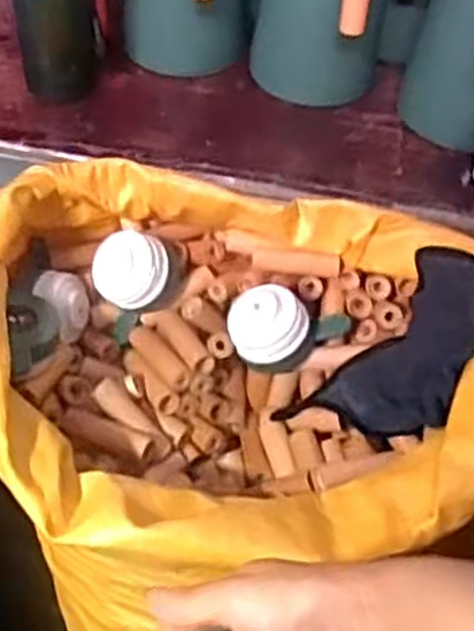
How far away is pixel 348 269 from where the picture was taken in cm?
74.0

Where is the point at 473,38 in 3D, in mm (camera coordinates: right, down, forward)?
(215, -252, 709)

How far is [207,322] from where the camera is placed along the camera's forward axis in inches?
29.49

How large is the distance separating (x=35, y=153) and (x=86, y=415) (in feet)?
0.822

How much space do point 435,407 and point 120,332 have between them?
29.7 centimetres

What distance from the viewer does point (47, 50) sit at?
2.418ft

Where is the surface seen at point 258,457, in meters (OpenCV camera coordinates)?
(0.018, 0.121, 0.695)

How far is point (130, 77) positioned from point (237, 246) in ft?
0.756

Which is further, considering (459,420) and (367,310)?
(367,310)

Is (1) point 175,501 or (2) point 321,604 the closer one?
(2) point 321,604

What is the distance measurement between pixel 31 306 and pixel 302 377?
0.826 ft

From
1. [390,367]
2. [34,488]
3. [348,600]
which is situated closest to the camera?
[348,600]

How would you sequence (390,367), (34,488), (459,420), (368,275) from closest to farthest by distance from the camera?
(34,488) < (459,420) < (390,367) < (368,275)

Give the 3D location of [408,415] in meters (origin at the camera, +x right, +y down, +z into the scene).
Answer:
(0.138, 0.080, 0.648)

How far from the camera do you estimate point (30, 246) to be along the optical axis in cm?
74.0

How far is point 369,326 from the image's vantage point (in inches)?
28.51

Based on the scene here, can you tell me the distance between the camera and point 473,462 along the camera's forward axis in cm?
57.7

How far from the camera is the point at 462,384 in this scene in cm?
62.1

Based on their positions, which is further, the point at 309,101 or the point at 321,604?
the point at 309,101

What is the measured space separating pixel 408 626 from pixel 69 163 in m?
0.485

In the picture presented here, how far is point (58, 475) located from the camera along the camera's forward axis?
1.804 feet

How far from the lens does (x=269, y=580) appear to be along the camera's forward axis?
0.397 metres

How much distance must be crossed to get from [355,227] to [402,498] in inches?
10.15
